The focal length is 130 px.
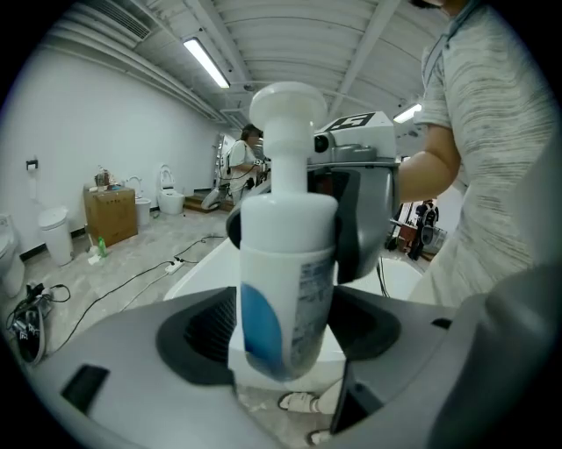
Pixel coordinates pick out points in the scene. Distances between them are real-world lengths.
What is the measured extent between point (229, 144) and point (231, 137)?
10.67 inches

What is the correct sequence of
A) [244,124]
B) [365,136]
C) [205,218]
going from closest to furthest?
[365,136] → [205,218] → [244,124]

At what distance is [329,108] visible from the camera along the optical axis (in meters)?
2.19

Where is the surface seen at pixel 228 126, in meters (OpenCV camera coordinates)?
(-1.801, -3.332, 3.771)

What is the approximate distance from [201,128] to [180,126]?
0.81m

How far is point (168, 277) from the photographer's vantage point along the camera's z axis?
3.090ft

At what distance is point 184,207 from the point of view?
2.75 m

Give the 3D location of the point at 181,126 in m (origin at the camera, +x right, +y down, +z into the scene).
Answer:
(-2.251, -2.193, 2.159)

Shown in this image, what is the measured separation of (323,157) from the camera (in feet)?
0.42

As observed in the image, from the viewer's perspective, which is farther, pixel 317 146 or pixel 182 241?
pixel 182 241

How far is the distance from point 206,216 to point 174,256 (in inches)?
64.95

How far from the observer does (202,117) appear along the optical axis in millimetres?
2684

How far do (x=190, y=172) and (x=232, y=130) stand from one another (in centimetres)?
228.4

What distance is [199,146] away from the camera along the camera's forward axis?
303.3cm

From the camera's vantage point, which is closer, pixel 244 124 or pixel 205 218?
pixel 205 218

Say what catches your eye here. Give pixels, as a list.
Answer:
- blue-labelled bottle (285, 255)

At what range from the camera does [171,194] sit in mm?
2247

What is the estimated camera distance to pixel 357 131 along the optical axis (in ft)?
0.37
